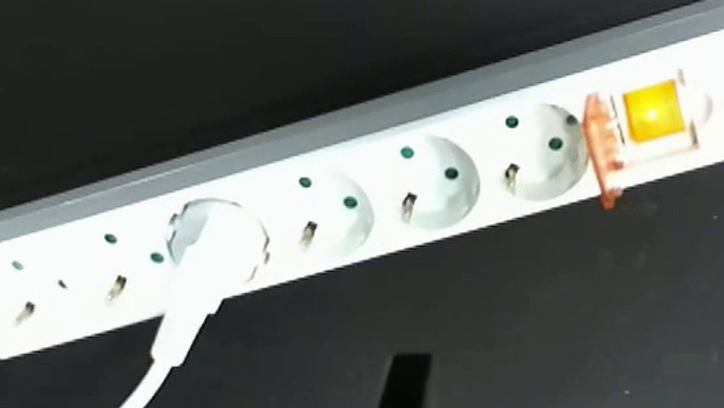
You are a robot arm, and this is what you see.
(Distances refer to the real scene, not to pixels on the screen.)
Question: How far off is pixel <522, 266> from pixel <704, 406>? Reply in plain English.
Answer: Around 0.118 meters.

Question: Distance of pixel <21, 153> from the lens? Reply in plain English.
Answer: About 0.417 meters.

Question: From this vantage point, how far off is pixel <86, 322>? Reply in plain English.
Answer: It's 0.417 meters away.

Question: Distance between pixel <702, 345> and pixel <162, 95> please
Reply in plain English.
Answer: That's roughly 0.254 meters.

